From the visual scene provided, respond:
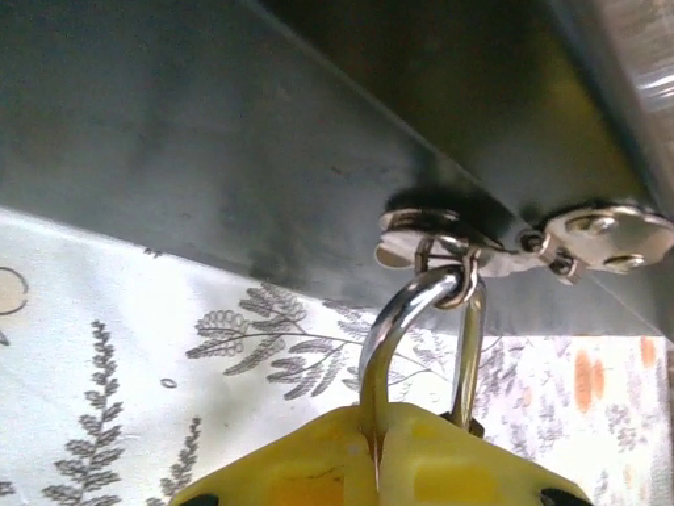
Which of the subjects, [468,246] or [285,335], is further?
[285,335]

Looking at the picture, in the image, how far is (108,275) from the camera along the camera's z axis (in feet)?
0.310

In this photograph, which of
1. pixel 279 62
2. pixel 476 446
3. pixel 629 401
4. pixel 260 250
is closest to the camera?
pixel 279 62

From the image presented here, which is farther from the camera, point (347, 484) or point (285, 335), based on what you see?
point (285, 335)

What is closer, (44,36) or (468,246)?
(44,36)

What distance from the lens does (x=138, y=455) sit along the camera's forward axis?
0.315 feet

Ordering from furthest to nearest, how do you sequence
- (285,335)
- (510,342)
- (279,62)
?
(510,342) → (285,335) → (279,62)

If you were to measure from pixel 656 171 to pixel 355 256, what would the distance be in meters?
0.056

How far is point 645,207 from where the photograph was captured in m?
0.066

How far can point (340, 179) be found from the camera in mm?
71

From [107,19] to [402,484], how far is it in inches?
2.40

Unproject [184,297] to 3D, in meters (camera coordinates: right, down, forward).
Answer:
(-0.031, 0.009, 0.106)

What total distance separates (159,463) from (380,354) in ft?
0.164

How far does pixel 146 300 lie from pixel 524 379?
0.194 metres

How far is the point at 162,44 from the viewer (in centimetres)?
4.8

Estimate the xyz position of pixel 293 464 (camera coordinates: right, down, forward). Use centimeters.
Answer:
(-0.6, 3.0, 7.3)

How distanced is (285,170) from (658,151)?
4.7 centimetres

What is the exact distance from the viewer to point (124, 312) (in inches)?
3.78

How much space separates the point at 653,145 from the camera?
57 millimetres

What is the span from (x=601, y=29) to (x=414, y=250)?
1.83 inches

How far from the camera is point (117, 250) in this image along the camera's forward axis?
0.315 ft

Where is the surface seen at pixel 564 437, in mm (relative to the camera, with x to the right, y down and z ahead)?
(126, 102, 275)

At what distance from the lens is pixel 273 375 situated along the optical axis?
0.400 feet
